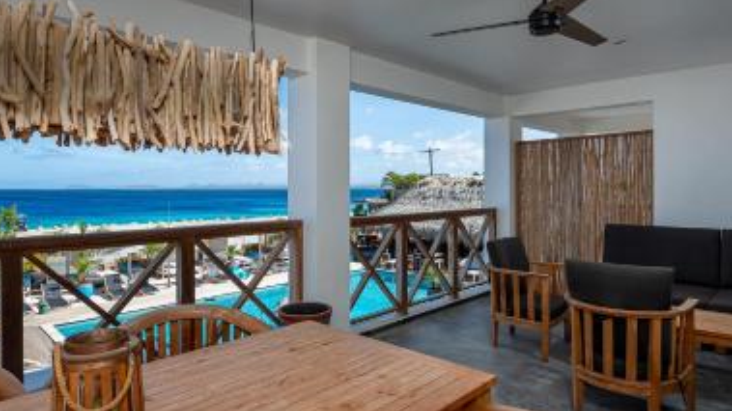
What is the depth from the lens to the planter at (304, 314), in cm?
324.6
